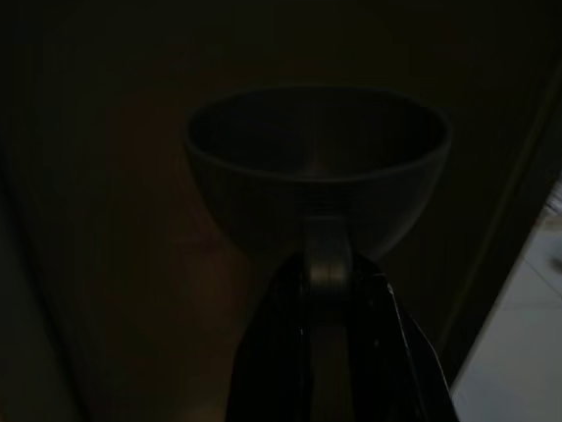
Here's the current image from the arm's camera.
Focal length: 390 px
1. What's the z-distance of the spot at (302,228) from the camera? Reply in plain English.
The depth of the spot at (302,228) is 10.6 centimetres.
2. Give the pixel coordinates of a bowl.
(316,168)
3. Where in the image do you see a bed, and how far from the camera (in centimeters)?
I don't see a bed.
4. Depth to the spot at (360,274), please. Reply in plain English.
The spot at (360,274) sits 8.8 centimetres from the camera.
